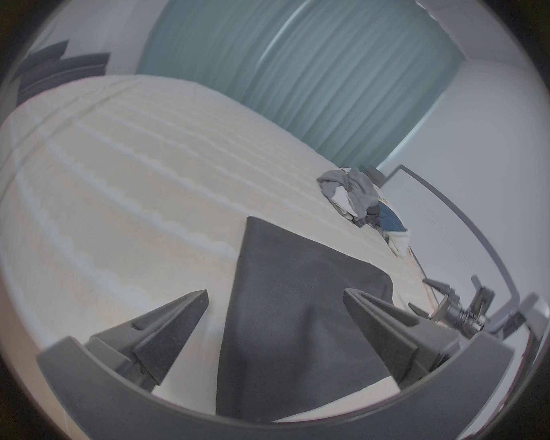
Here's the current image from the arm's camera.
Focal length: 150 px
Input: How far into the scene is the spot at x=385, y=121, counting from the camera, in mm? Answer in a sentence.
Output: The spot at x=385, y=121 appears at a camera distance of 1139 millimetres.
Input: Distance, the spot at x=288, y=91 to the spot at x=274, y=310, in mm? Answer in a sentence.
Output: The 3D distance between the spot at x=288, y=91 and the spot at x=274, y=310 comes to 1675 millimetres.
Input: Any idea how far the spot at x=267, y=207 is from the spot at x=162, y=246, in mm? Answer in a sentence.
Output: The spot at x=162, y=246 lies at a distance from the spot at x=267, y=207 of about 169 millimetres.
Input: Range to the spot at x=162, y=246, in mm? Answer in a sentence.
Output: The camera sees the spot at x=162, y=246 at a depth of 121 millimetres.
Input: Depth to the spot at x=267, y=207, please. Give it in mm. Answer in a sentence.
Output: Seen from the camera, the spot at x=267, y=207 lies at a depth of 252 millimetres.
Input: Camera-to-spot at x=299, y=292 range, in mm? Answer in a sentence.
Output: Along the camera's viewing axis, the spot at x=299, y=292 is 150 millimetres out.
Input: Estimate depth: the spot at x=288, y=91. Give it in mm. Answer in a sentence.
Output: From the viewpoint of this photo, the spot at x=288, y=91 is 1148 millimetres away.
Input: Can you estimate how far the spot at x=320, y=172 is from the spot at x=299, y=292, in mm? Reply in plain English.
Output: Straight-line distance, the spot at x=299, y=292 to the spot at x=320, y=172: 616 millimetres.
